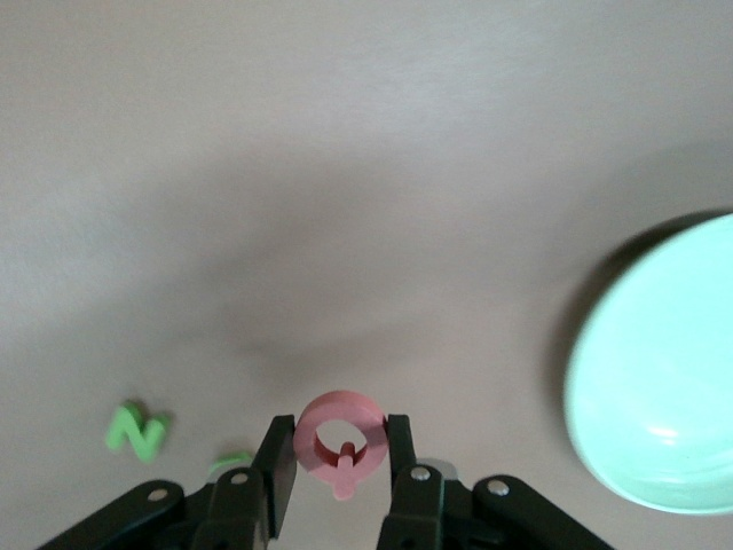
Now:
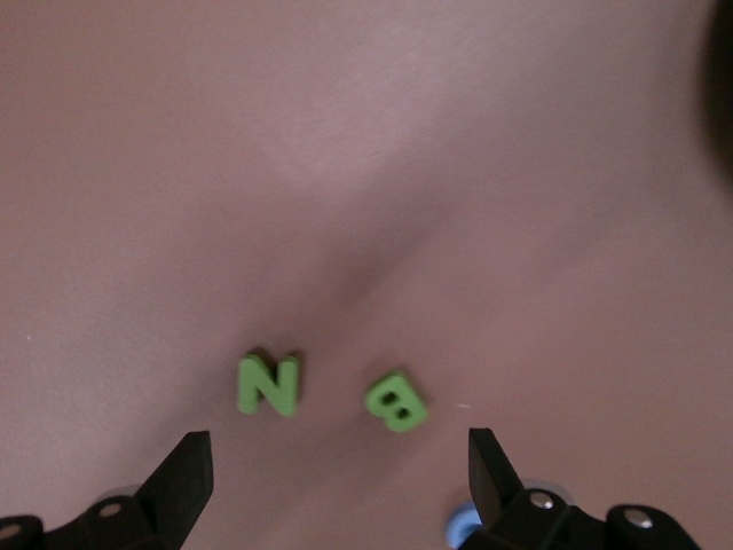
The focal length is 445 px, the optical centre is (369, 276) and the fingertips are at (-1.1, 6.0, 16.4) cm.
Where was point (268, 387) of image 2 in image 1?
[135, 435]
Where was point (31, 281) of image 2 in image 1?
out of view
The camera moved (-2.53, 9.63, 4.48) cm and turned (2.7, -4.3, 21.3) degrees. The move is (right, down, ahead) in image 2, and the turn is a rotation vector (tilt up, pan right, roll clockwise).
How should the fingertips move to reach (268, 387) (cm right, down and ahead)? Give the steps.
In image 1: (135, 435)
Lens distortion: small
Corrected for the turn = (135, 435) rotated by (-2.7, 4.3, -21.3) degrees = (247, 521)
Shift in y = 521 − 387 = 134 px
Pixels from centre = 521 − 276 = 245 px
Depth = (focal length × move down − pixels from centre × move ahead) ÷ shift = (445 × 9.63 − 245 × 4.48) ÷ 134 = (4285.35 − 1097.6) ÷ 134 = 3187.75 ÷ 134 = 23.8 cm
Right of the camera = (x − centre x) × depth ÷ focal length = (268 − 369) × 23.8 ÷ 445 = -5.4 cm
Down from the camera = (y − centre y) × depth ÷ focal length = (387 − 276) × 23.8 ÷ 445 = 5.9 cm
Offset = (right, down, depth) − fingertips = (-5.4, 5.9, 23.8) − (-1.1, 6.0, 16.4) = (-4.3, -0.1, 7.4) cm
Between the fingers? no
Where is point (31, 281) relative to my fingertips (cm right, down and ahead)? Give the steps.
In image 1: out of view, so can't triangulate
Depth by eye ≈ 22.1 cm
Right of the camera ≈ -17.0 cm
Down from the camera ≈ 0.2 cm
Offset = (right, down, depth) − fingertips = (-17.0, 0.2, 22.1) − (-1.1, 6.0, 16.4) = (-15.9, -5.8, 5.7) cm
Between the fingers? no
